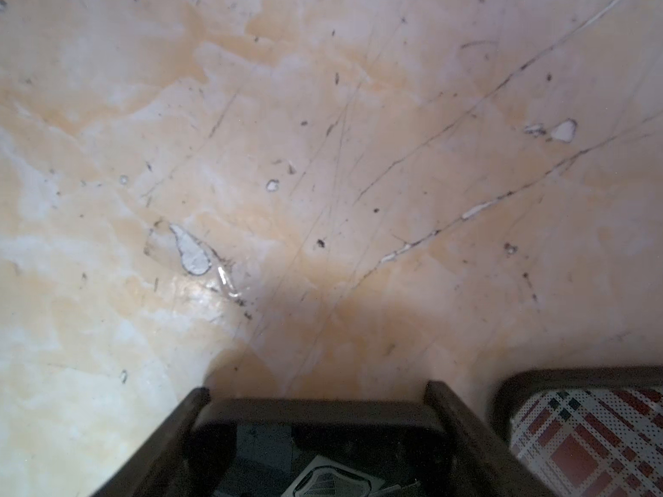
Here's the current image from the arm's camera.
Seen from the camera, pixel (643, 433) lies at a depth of 9.7 centimetres.
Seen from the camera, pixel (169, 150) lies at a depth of 8.5 centimetres.
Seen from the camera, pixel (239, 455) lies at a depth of 7.2 centimetres.
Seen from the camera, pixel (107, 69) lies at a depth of 8.1 centimetres.
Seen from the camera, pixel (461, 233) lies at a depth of 9.3 centimetres.
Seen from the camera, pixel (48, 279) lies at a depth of 8.9 centimetres.
